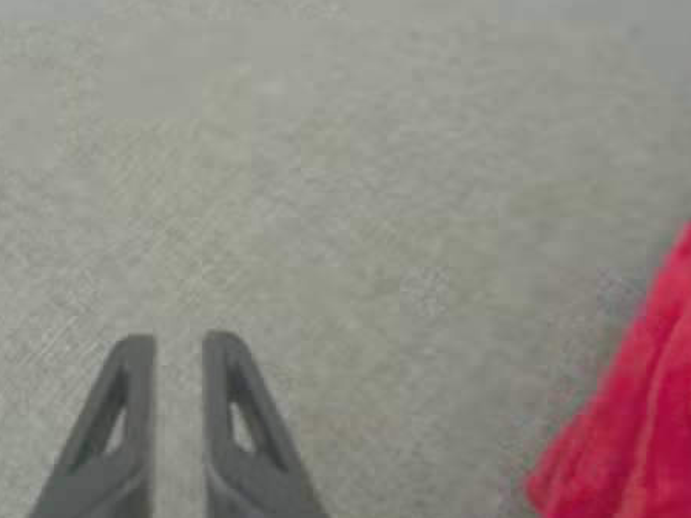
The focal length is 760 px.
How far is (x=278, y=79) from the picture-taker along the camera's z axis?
24.2 cm

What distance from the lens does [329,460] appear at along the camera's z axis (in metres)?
0.167

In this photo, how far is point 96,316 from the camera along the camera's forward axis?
19.2cm

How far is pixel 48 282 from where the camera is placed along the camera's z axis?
0.655ft

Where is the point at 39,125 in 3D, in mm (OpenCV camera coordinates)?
(-99, -44, 236)

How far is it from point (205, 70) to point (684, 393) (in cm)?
17.7

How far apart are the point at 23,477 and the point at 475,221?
0.132 metres

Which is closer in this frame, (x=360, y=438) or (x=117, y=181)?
(x=360, y=438)

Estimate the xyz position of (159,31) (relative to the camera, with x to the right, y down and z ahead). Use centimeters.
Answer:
(-6.5, -7.9, 26.2)

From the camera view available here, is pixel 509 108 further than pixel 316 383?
Yes

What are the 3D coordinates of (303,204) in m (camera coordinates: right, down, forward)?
(-0.012, -0.015, 0.211)

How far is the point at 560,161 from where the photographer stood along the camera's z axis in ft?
0.711

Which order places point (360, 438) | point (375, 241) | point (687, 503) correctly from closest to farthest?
point (687, 503), point (360, 438), point (375, 241)

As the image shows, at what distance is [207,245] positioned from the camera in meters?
0.204

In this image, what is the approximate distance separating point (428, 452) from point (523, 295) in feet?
0.155

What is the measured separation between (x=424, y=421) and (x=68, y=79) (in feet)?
0.549

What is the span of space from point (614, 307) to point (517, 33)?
0.104 meters

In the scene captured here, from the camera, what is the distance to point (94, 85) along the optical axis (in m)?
0.246

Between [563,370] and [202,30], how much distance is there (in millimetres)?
164

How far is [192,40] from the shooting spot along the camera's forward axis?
10.11 inches

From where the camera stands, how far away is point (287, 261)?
0.655 feet

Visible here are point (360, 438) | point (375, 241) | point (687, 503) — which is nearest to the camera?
point (687, 503)

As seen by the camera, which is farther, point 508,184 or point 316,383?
point 508,184
